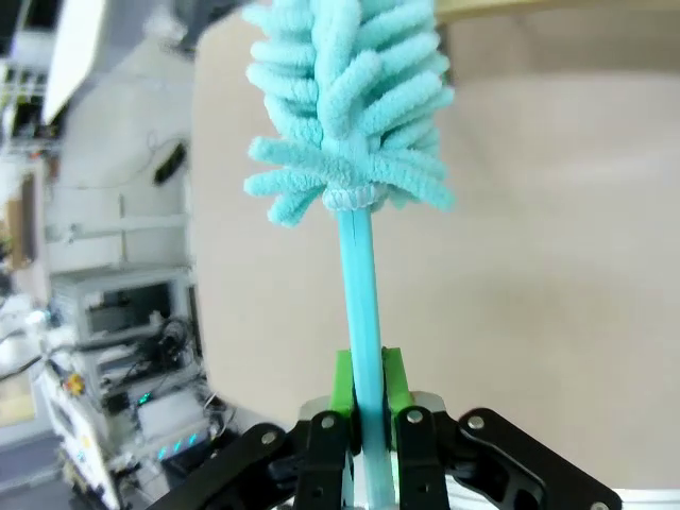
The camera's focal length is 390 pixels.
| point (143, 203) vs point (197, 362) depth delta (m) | 0.36 |
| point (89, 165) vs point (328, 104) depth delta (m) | 2.83 |
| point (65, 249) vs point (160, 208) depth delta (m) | 0.81 |
